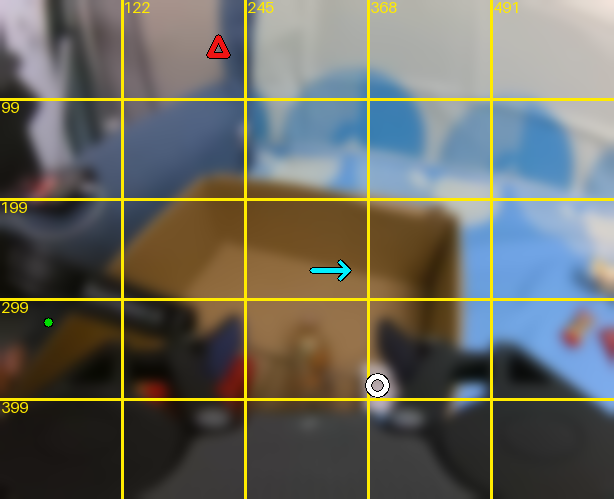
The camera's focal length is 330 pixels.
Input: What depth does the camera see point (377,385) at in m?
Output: 0.260 metres
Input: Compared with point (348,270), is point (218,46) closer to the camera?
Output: no
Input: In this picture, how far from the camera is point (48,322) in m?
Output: 0.264 metres
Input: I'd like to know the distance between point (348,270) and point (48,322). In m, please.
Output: 0.347 metres
